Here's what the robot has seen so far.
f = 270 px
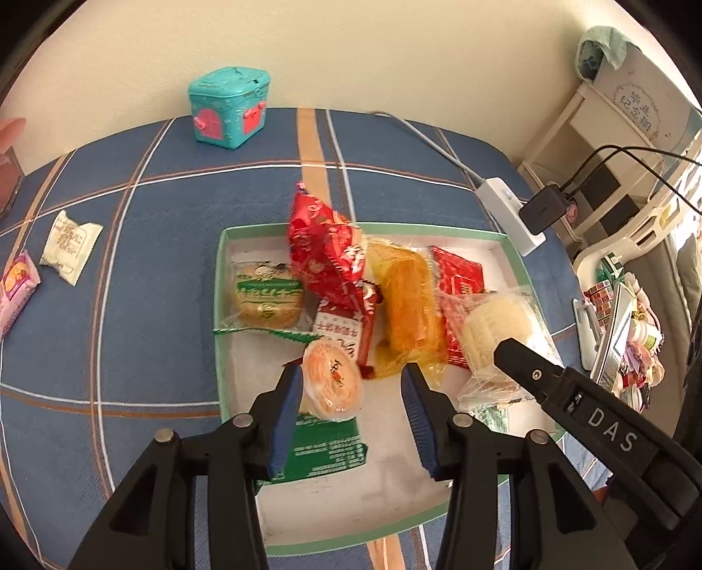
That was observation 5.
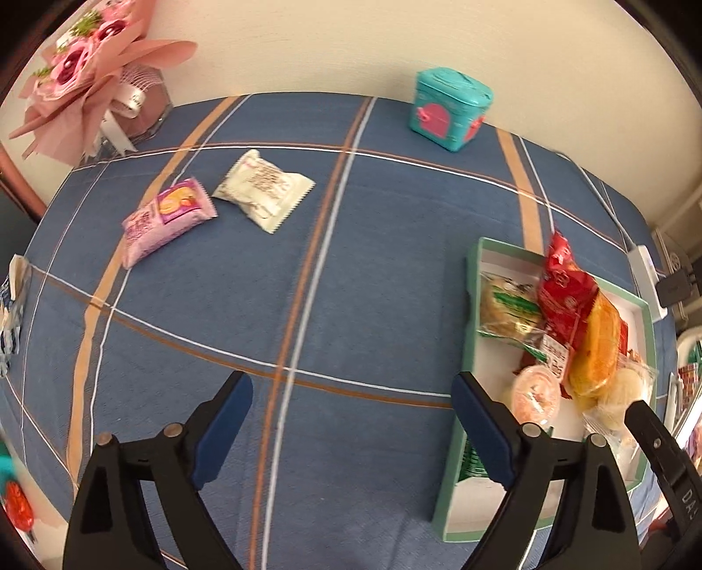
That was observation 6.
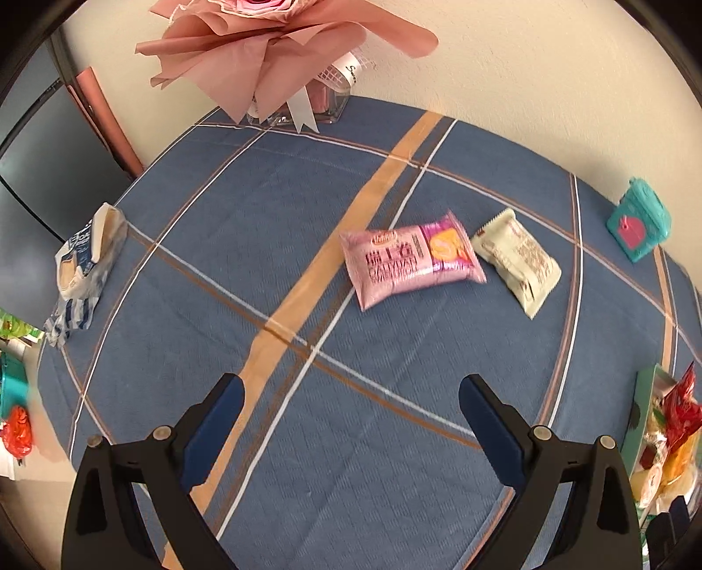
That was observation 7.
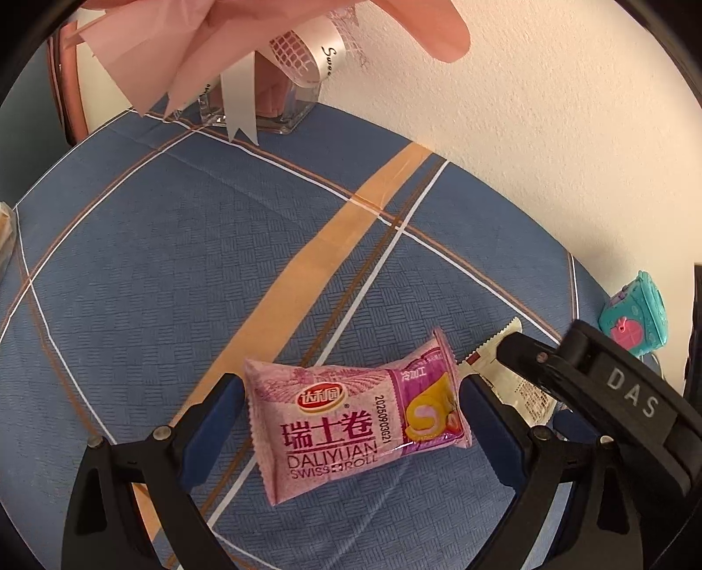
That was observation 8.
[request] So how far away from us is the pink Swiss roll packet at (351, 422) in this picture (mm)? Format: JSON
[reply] {"value_mm": 95}
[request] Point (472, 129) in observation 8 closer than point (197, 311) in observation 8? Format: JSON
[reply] {"value": false}
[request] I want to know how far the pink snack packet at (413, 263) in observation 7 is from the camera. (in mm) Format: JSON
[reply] {"value_mm": 186}
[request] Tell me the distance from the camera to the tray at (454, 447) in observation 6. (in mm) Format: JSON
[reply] {"value_mm": 157}
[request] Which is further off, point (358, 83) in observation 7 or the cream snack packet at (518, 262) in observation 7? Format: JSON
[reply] {"value": "point (358, 83) in observation 7"}
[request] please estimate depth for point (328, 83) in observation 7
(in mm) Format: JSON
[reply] {"value_mm": 220}
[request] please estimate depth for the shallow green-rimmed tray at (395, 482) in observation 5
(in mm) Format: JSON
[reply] {"value_mm": 167}
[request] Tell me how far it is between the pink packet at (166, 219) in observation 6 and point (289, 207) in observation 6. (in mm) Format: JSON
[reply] {"value_mm": 118}
